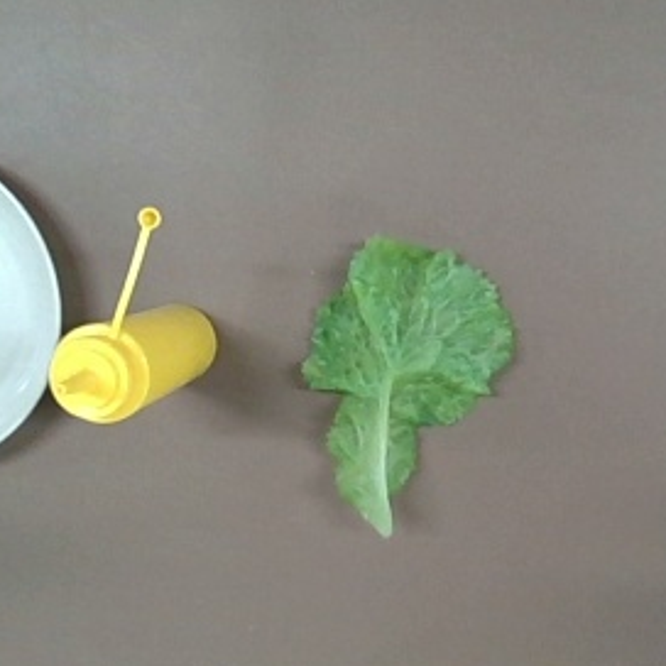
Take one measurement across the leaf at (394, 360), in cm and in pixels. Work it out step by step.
Actual size ≈ 14.0 cm
Edges: (330, 453), (464, 263)
Apparent size = sqrt((464 - 330)^2 + (453 - 263)^2) = 232 px
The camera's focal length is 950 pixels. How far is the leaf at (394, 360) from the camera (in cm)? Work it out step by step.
Distance = focal length * actual size / apparent size = 950 * 14.0 / 232 = 57.3 cm
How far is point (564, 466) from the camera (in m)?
0.593
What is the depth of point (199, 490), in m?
0.602
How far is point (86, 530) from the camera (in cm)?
60.7
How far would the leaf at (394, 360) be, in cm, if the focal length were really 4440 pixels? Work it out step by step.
Distance = focal length * actual size / apparent size = 4440 * 14.0 / 232 = 267.9 cm
